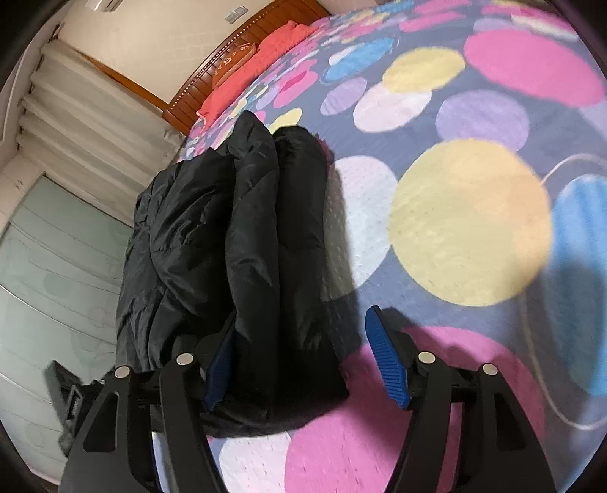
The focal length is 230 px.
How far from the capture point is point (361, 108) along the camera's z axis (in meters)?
0.193

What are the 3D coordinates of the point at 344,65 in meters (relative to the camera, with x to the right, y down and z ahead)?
(0.060, -0.299, 0.274)

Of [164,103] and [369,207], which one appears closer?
[369,207]

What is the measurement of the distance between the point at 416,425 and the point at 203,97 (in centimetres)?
194.4

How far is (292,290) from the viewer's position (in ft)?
0.410

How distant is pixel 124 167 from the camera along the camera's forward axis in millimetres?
1515

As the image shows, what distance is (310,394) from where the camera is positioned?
10.9 cm

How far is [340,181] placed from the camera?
0.173m

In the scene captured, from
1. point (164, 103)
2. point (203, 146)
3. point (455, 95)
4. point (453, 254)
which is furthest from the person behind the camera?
point (164, 103)

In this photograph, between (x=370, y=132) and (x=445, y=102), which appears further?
(x=370, y=132)

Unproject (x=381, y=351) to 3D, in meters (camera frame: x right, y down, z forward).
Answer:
(0.032, 0.041, 0.091)

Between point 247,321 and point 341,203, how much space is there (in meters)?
0.106

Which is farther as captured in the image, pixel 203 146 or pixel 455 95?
pixel 203 146

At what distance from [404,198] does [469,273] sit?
0.194ft

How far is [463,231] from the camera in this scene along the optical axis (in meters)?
0.097

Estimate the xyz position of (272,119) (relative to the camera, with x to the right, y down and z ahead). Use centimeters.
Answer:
(-6.0, -24.0, 35.9)

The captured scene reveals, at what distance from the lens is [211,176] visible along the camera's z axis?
0.529 feet

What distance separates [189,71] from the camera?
117.0cm

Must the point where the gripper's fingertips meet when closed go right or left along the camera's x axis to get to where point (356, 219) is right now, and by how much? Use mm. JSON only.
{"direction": "right", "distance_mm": 32}

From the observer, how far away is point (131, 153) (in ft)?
4.791

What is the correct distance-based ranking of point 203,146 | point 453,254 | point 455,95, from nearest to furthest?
1. point 453,254
2. point 455,95
3. point 203,146

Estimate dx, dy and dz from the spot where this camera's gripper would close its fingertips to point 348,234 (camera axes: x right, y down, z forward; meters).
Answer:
(0.026, -0.050, 0.024)

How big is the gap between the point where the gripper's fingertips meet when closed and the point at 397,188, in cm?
9.6

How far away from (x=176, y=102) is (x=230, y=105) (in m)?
0.730

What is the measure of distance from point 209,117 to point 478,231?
151.1cm

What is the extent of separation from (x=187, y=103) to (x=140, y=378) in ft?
6.381

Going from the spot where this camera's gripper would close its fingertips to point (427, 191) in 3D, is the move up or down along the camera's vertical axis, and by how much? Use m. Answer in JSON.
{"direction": "up", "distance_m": 0.073}
